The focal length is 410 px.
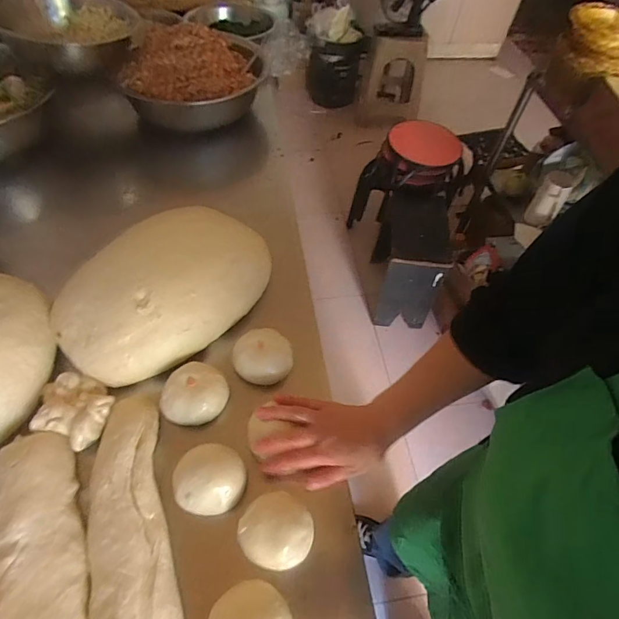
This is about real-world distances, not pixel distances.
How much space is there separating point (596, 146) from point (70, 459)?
1.33 meters

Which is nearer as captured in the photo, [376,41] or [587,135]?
[587,135]

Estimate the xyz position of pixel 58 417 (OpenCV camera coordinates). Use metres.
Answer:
(-0.303, 0.131, 0.490)

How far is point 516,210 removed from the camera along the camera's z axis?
1.41m

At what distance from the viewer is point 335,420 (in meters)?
0.49

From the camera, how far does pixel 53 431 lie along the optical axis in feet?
1.60

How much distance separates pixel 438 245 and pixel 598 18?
88.3 centimetres

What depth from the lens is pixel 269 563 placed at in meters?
0.42

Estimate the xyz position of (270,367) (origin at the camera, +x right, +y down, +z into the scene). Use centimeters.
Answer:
(-5.4, 7.9, 55.7)

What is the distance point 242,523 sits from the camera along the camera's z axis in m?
0.44

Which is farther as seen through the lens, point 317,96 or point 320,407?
point 317,96

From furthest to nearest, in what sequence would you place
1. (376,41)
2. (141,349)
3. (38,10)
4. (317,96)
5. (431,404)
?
(317,96), (376,41), (38,10), (141,349), (431,404)

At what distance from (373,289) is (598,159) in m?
0.73

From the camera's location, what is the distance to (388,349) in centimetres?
154.2

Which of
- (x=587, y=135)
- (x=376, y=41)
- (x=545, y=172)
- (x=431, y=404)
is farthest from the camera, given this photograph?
(x=376, y=41)

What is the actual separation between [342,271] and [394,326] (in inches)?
15.01

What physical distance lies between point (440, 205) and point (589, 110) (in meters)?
0.59

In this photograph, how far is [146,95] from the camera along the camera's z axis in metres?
0.87

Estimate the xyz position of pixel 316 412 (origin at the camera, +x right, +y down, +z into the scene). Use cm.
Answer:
(0.8, 12.6, 49.7)

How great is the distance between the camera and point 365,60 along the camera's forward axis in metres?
2.10

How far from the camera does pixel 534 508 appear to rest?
24.0 centimetres

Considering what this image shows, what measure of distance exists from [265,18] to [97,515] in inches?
56.09

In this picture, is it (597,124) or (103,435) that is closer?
(103,435)
